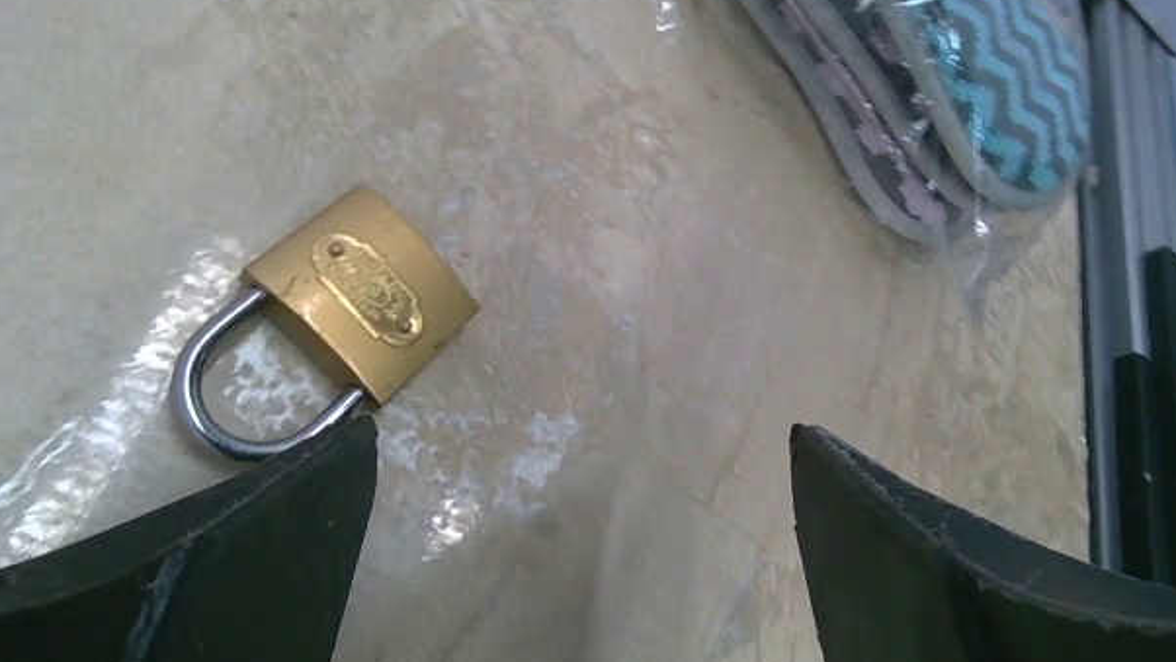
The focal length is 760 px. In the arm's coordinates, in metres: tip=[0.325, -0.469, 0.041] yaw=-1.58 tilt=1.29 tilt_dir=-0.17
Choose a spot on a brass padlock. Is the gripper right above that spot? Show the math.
Brass padlock: pixel (368, 297)
Going straight down, the gripper lands at: (522, 472)
Offset right in the image ≈ -0.041 m
Offset up in the image ≈ 0.028 m
Image right, in the arm's axes = (cos(yaw), sin(yaw)) = (cos(-1.58), sin(-1.58)) = (-0.009, -1.000)
Image up, in the arm's axes = (-sin(yaw), cos(yaw)) = (1.000, -0.009)
Move = offset right * image right + offset up * image up = -0.041 * (-0.009, -1.000) + 0.028 * (1.000, -0.009) = (0.028, 0.041) m
New position = tip + move = (0.325, -0.469) + (0.028, 0.041) = (0.353, -0.428) m
Length of the move = sqrt(0.028^2 + 0.041^2) = 0.050 m
Lined up (within 0.02 m)? 0.050 >= 0.02, so no
